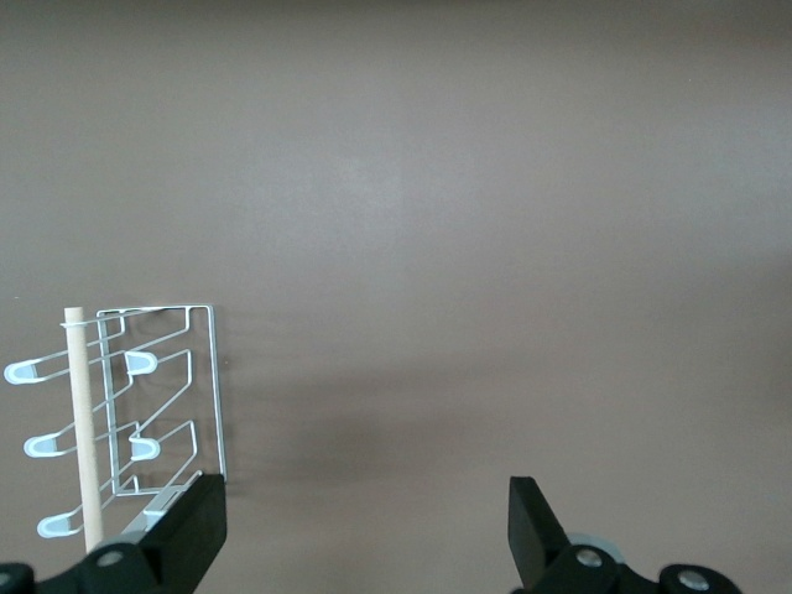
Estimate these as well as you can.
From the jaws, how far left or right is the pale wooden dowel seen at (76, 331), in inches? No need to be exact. left 10 inches
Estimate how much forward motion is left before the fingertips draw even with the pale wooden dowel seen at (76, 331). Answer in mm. approx. 242 millimeters
